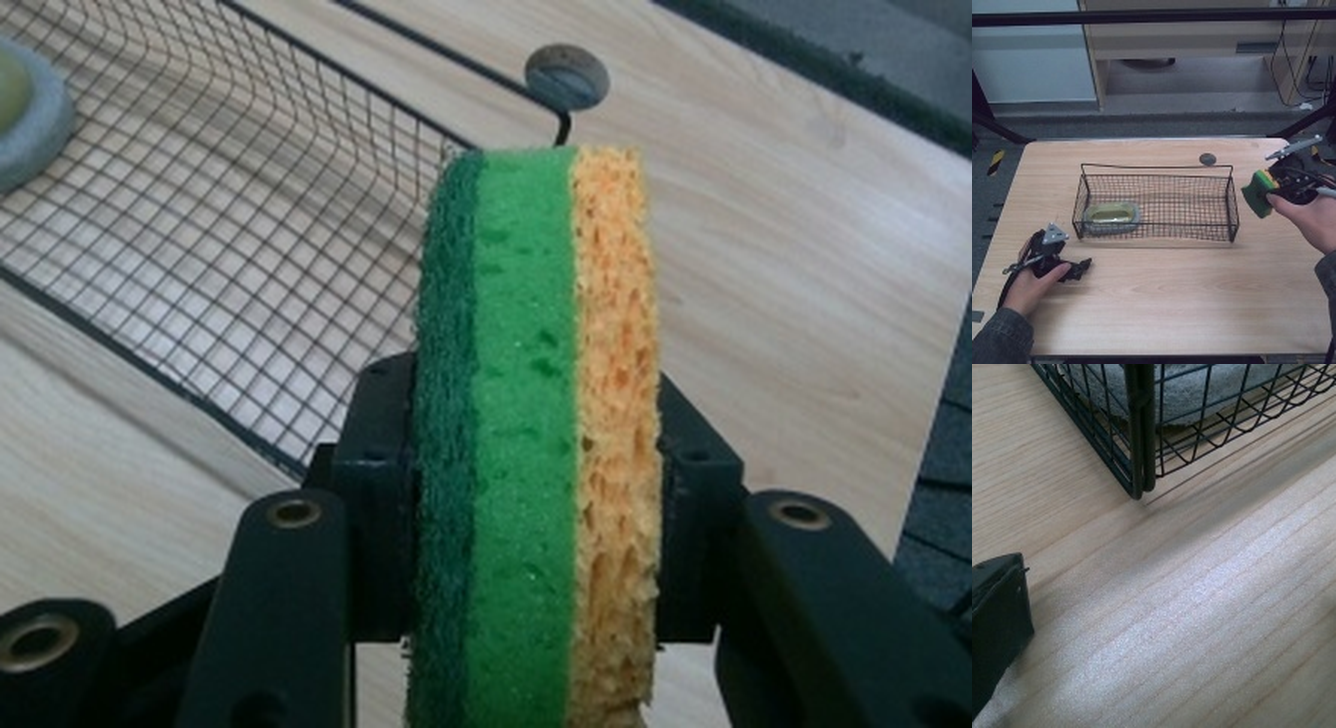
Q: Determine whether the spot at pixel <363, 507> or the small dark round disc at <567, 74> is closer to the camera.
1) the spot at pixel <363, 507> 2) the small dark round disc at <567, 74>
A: 1) the spot at pixel <363, 507>
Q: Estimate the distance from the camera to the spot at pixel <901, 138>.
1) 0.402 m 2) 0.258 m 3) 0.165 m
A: 1) 0.402 m
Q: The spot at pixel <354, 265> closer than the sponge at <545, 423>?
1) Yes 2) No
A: 2) No
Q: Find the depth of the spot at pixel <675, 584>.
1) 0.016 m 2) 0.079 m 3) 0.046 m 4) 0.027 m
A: 2) 0.079 m
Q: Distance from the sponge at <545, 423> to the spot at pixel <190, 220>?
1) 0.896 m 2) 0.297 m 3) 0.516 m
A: 2) 0.297 m
